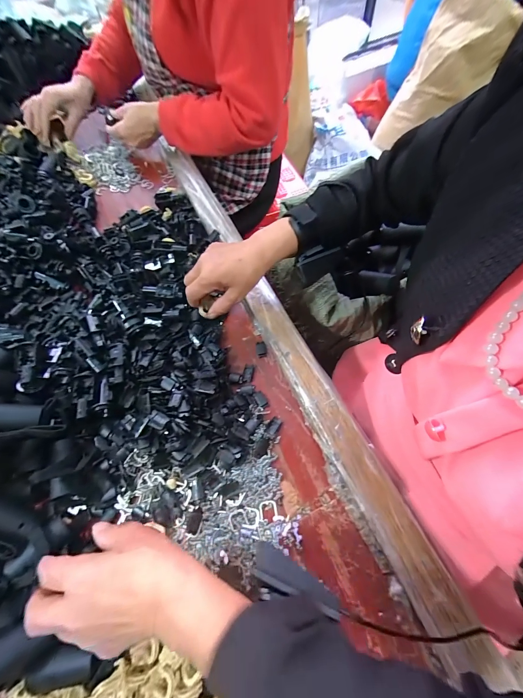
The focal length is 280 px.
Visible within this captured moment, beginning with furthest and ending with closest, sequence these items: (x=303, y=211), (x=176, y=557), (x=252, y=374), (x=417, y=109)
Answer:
1. (x=417, y=109)
2. (x=252, y=374)
3. (x=303, y=211)
4. (x=176, y=557)

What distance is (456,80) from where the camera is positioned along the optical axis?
0.99 metres

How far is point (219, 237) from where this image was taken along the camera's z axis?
1.523 feet

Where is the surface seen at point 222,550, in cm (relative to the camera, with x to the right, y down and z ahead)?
(-4.0, 20.5, 28.3)

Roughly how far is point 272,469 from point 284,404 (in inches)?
3.07

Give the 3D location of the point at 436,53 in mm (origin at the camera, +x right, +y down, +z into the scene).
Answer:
(608, -1027, 966)

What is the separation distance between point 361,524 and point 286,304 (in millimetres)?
335

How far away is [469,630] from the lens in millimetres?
236

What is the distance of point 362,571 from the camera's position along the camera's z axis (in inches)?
11.01

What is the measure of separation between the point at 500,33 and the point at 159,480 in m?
1.55

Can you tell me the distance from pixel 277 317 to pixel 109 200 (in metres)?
0.45

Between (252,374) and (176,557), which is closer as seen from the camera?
(176,557)

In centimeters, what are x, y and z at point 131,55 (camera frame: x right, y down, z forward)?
(-31.0, -69.8, 66.2)

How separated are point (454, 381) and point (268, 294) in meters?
0.28

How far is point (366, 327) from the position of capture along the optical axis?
1.489 feet

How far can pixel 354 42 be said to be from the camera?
1383mm

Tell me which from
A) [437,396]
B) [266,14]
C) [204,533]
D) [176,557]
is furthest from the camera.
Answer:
[266,14]

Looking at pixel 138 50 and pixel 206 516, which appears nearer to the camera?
pixel 206 516

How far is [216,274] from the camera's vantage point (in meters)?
0.33

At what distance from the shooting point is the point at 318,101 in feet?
4.29

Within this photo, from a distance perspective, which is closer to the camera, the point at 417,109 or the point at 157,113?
the point at 157,113

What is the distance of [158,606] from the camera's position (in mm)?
185

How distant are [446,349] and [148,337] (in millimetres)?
331
